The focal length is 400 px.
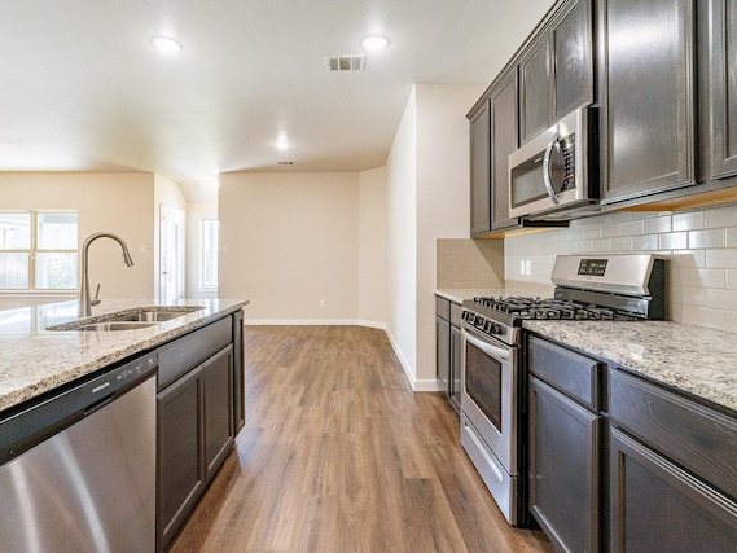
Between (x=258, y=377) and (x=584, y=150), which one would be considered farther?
(x=258, y=377)

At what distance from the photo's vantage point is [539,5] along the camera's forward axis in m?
2.48

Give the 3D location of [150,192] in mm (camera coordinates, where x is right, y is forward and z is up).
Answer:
(-3877, 6892, 1495)

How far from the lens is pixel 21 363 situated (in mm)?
926

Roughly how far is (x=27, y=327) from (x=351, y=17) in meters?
2.45

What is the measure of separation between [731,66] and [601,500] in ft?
4.18

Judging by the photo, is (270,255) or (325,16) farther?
(270,255)

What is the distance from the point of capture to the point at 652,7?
1.42m

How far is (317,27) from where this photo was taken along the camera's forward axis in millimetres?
2660

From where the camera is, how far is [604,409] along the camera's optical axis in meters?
1.19

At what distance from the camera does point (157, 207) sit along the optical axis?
23.0 feet

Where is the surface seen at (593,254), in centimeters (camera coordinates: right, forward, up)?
(115, 210, 11)

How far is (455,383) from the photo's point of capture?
112 inches

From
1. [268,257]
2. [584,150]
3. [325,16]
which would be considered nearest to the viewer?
[584,150]

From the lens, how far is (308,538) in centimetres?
160

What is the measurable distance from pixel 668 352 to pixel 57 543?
5.15 feet

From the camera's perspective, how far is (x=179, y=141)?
5156mm

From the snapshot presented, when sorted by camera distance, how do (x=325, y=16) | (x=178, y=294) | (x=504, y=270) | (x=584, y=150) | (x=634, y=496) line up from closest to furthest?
(x=634, y=496), (x=584, y=150), (x=325, y=16), (x=504, y=270), (x=178, y=294)

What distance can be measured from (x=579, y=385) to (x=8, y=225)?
356 inches

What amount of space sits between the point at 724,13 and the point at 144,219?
7.56 meters

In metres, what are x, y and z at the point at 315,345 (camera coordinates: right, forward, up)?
(-0.72, 5.29, -0.92)

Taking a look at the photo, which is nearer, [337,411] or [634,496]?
[634,496]

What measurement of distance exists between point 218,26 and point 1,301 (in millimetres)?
7185
